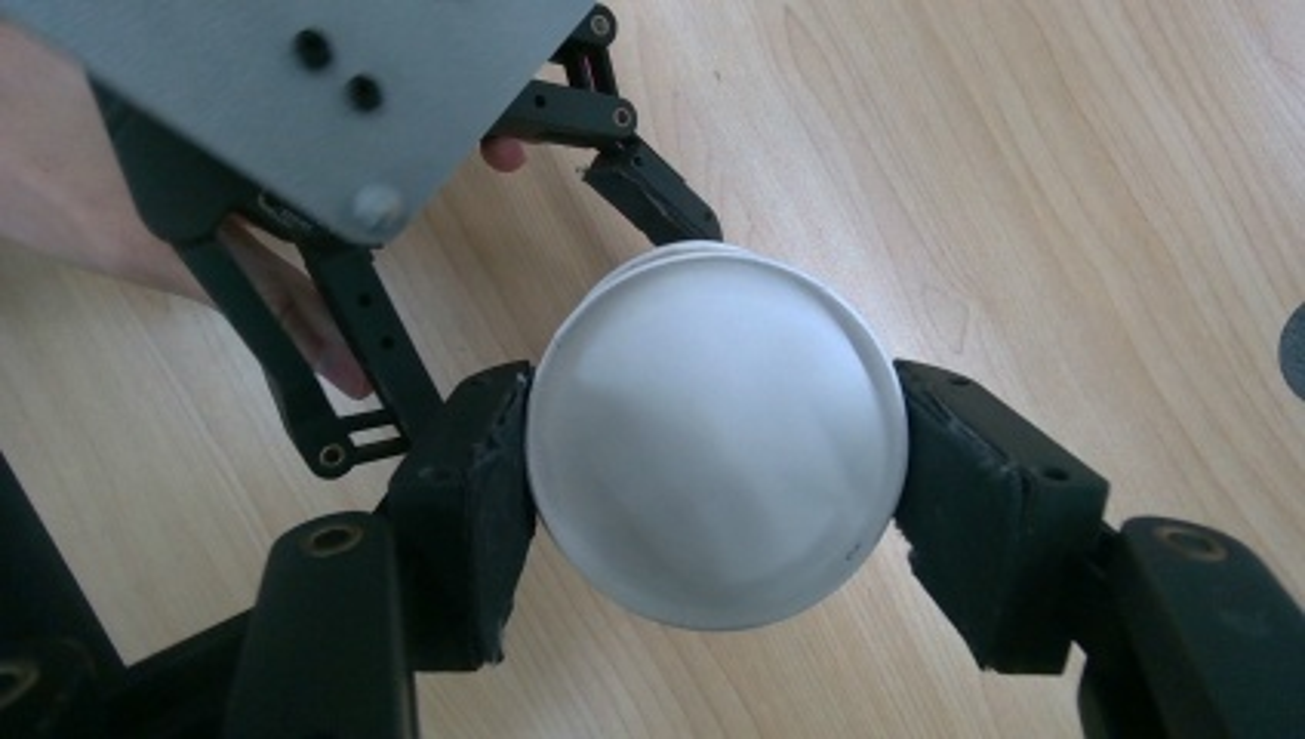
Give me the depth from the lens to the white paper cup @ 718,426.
Roughly 8.8 centimeters
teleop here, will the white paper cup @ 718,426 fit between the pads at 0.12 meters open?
Yes
